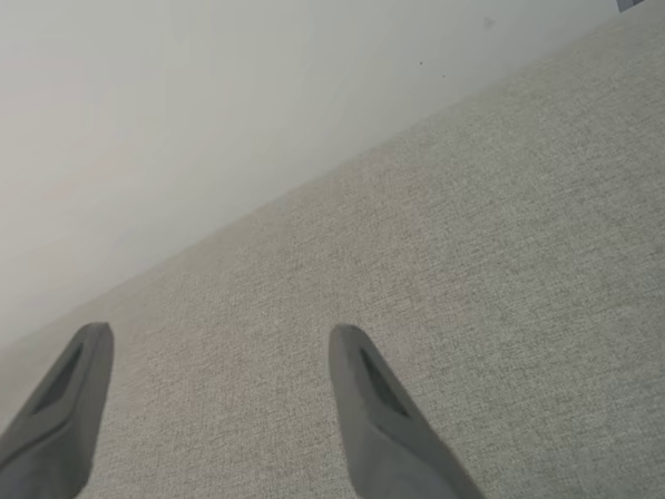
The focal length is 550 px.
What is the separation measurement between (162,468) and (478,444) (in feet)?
0.47

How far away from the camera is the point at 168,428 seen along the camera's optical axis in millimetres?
266

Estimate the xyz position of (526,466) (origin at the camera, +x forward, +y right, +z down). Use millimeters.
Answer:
(185, 58, 67)

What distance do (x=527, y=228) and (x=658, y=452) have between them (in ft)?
0.33

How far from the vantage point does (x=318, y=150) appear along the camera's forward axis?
0.57 meters

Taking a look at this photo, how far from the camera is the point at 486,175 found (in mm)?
290

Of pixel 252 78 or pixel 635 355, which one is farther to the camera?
pixel 252 78

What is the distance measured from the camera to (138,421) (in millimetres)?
281

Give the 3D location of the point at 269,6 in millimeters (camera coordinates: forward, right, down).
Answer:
(483, -56, -215)

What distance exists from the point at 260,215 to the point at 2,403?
0.25m

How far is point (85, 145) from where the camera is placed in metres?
0.53

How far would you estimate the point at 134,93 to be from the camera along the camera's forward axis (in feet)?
1.67

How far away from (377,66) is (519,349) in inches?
15.00

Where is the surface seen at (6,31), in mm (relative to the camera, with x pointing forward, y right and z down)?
(453, -297, -202)

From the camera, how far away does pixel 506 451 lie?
19.0cm

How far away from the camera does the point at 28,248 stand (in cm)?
60.2

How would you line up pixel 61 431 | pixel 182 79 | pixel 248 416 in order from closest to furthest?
1. pixel 61 431
2. pixel 248 416
3. pixel 182 79

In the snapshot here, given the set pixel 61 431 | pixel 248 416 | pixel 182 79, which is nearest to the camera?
pixel 61 431

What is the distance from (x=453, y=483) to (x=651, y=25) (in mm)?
324

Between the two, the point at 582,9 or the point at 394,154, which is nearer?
the point at 394,154

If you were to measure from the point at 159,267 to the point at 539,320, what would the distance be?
0.958 feet

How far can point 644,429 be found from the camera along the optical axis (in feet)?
0.59

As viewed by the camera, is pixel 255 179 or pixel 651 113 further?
pixel 255 179
